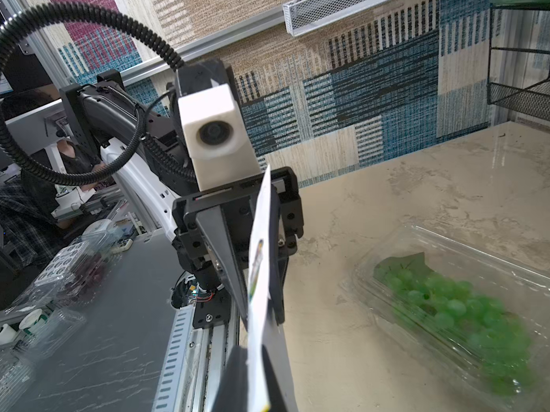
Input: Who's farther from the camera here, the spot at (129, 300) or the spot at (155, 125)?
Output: the spot at (129, 300)
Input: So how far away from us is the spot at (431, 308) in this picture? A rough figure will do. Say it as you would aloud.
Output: fourteen inches
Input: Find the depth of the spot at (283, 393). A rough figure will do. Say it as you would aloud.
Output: three inches
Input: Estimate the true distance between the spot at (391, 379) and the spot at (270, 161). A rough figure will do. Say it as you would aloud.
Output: twenty-two inches
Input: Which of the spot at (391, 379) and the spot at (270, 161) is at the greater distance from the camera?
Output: the spot at (270, 161)
